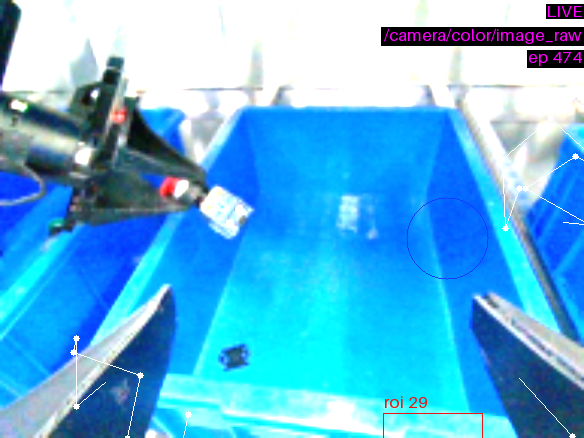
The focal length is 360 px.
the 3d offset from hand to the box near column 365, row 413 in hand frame Right by 37 millimeters, down by 146 millimeters, forward by 60 millimeters
